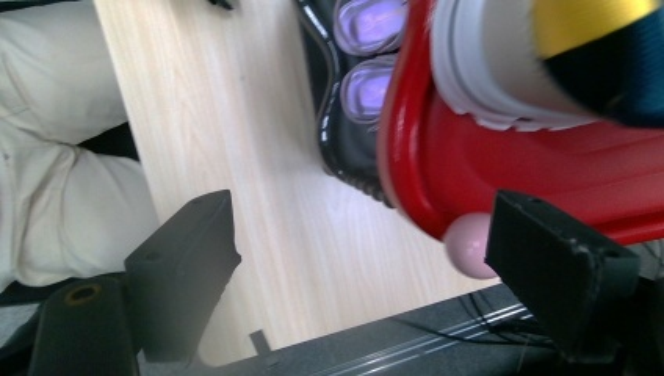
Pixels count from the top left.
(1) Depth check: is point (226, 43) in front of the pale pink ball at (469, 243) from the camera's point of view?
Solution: no
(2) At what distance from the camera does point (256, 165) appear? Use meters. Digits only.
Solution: 0.467
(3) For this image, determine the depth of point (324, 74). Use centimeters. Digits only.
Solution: 45.0
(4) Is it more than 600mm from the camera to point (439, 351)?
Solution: yes
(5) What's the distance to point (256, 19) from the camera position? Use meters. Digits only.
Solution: 0.437
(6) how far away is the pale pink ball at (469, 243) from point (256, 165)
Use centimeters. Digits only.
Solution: 36.1
